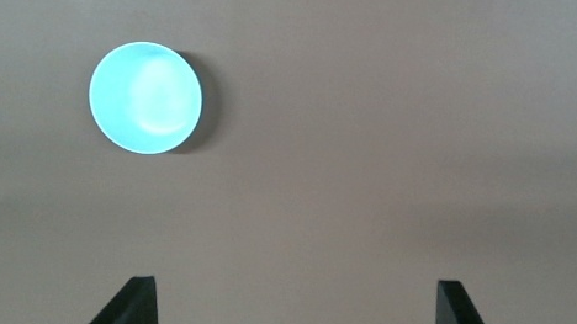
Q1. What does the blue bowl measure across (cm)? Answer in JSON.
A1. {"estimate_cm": 11.9}

